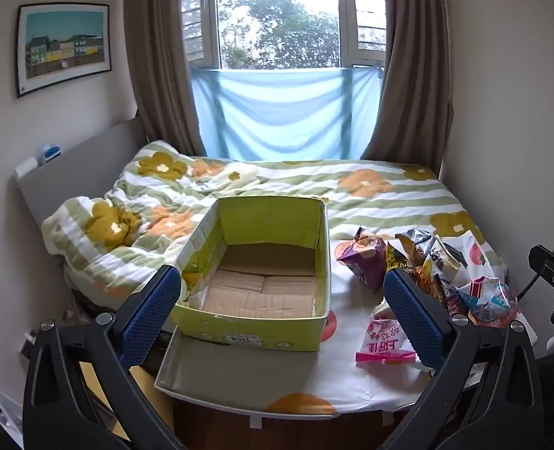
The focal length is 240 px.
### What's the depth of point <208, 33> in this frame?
1.25 m

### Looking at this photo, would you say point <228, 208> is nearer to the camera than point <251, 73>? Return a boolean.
true

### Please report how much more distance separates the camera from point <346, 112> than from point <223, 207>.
0.84 m

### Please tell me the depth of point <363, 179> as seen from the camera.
1.26 m

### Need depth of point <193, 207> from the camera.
1.18 m

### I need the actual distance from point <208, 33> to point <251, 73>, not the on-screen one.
0.48 m

